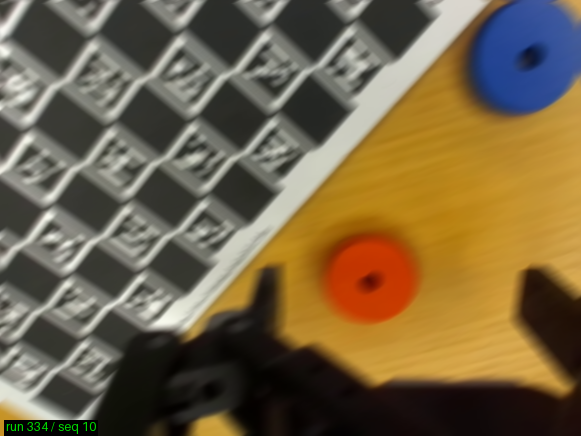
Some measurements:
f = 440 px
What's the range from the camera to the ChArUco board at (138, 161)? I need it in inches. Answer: 6.4 inches
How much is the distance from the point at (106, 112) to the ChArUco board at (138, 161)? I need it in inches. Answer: 0.7 inches
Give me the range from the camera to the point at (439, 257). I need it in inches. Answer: 7.1 inches
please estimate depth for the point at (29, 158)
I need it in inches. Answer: 6.4 inches
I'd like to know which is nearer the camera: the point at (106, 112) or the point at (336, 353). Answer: the point at (106, 112)
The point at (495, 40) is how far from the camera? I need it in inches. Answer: 5.7 inches
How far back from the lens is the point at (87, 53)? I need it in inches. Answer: 5.9 inches
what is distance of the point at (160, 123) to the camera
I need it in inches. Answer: 6.2 inches
